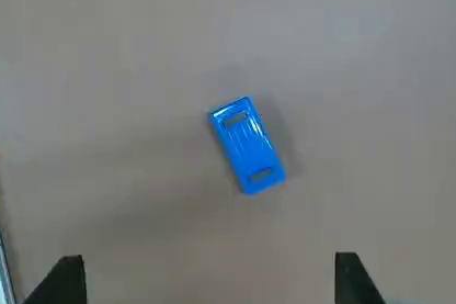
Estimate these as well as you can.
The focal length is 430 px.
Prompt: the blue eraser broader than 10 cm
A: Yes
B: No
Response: B: No

